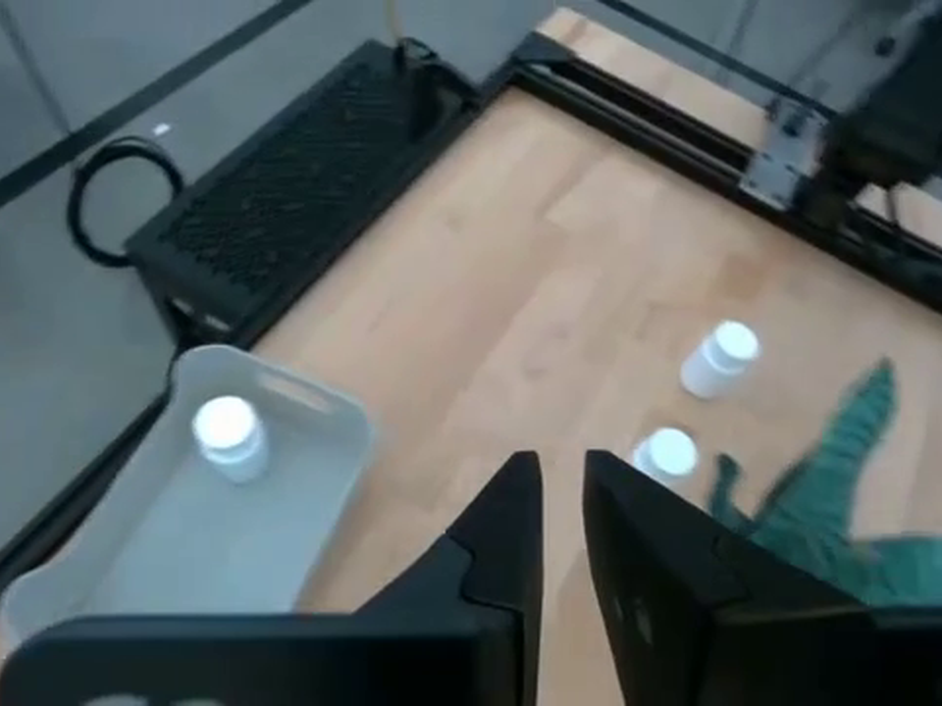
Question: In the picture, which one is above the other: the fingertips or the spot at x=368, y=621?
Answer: The fingertips

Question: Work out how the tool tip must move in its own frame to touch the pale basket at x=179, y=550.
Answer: 226 mm left, then 211 mm down, then 260 mm forward

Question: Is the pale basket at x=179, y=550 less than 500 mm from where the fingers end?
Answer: Yes

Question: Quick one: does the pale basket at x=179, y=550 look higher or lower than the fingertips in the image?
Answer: Lower

